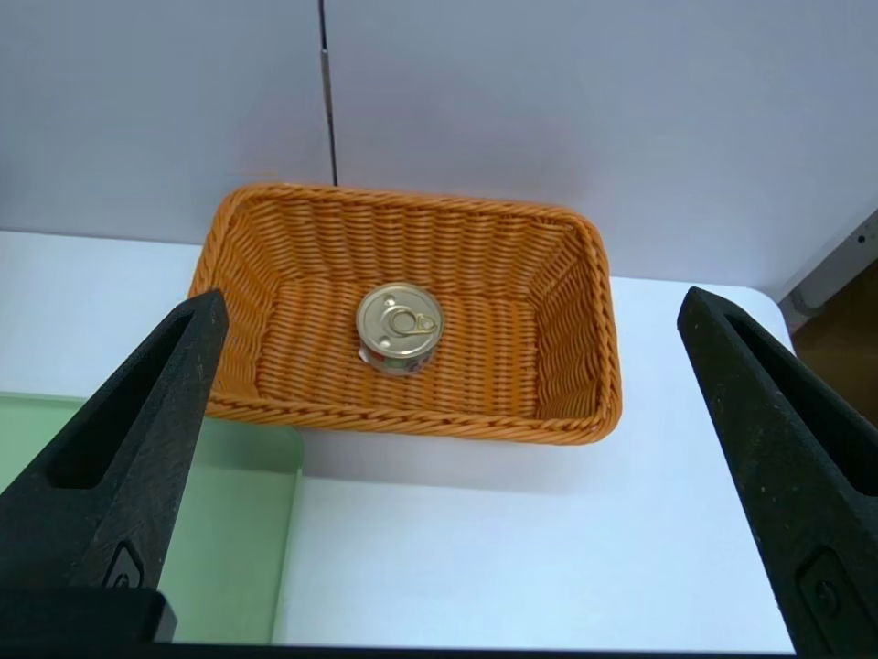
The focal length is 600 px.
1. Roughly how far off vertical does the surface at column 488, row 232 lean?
19°
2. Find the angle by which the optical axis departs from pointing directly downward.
33°
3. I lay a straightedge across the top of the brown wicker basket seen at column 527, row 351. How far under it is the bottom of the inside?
79 mm
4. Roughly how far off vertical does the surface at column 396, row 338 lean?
87°
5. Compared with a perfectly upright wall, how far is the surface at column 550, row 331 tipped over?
20°
